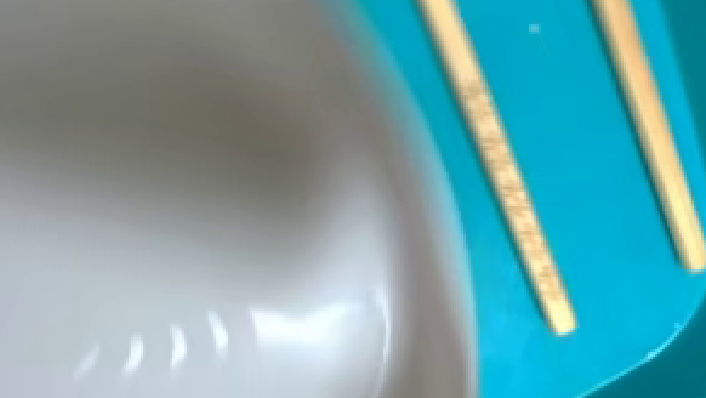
Query: Calculate the distance from the spot at [175, 141] to the teal plastic tray at pixel [619, 355]. I need it in cm.
Result: 12.9 cm
Query: Check: the round white plate at pixel [27, 207] nearer than 10 cm to camera?
Result: no
Query: Estimate the camera's range to the teal plastic tray at pixel [619, 355]. I need it in cm.
Result: 21.0 cm
Query: How far are the round white plate at pixel [27, 207] and the spot at [374, 25] from each other (cm)?
Result: 7.9 cm
Query: distance from camera to the spot at [362, 350] (cm)?
Result: 18.5 cm
Query: Depth to the spot at [615, 146], please. I need it in cm.
Result: 18.8 cm
Query: dist the spot at [377, 8] to the spot at [615, 146] (cm)?
Result: 6.9 cm
Query: How much distance separates the camera from the spot at [377, 8] (cm)?
Result: 16.8 cm
